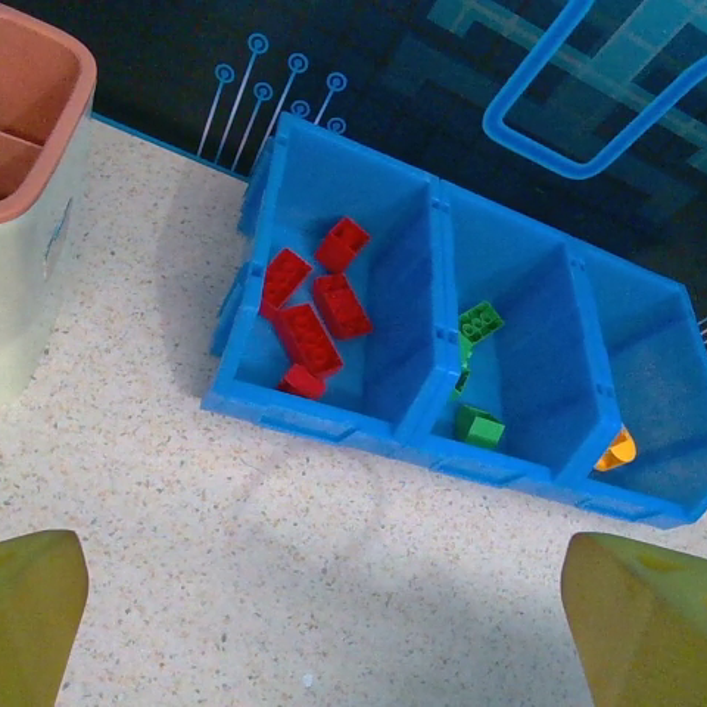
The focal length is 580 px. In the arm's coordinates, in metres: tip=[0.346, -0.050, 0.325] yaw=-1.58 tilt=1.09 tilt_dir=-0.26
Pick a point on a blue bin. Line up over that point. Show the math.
Blue bin: at (329, 424)
Where the gripper would land: (97, 665)
Offset right in the picture ~ 0.127 m
Offset up in the picture ~ 0.160 m
Picture right, in the arm's axes = (cos(yaw), sin(yaw)) = (cos(-1.58), sin(-1.58)) = (-0.009, -1.000)
Picture up, in the arm's axes = (-sin(yaw), cos(yaw)) = (1.000, -0.009)
Move = offset right * picture right + offset up * picture up = 0.127 * (-0.009, -1.000) + 0.160 * (1.000, -0.009) = (0.159, -0.128) m
Target = tip + move = (0.346, -0.050) + (0.159, -0.128) = (0.505, -0.178) m
Length of the move = sqrt(0.159**2 + (-0.128)**2) = 0.204 m
Lined up before the move (within 0.02 m)? 0.204 >= 0.02, so no
